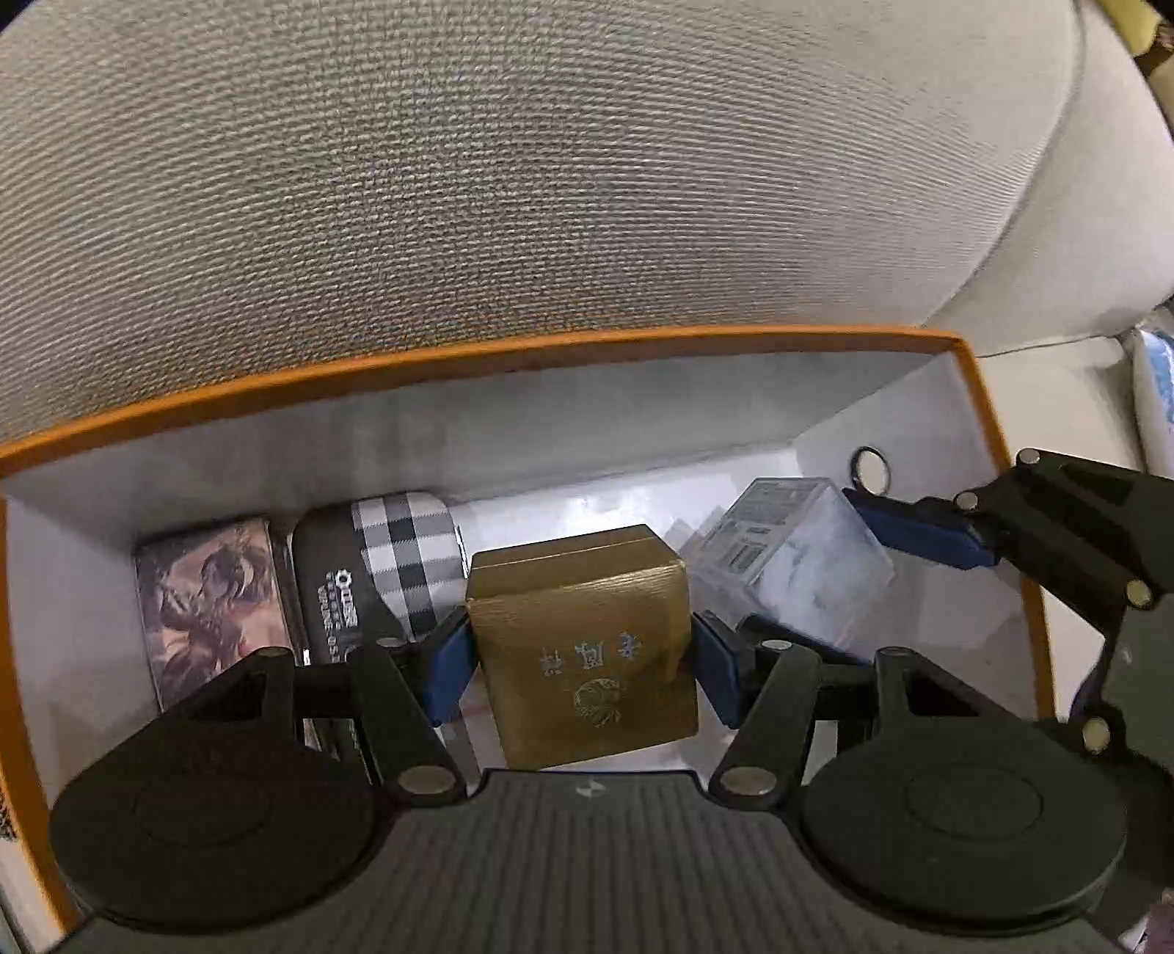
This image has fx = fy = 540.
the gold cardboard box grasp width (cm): 4.9
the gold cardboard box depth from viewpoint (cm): 11.9
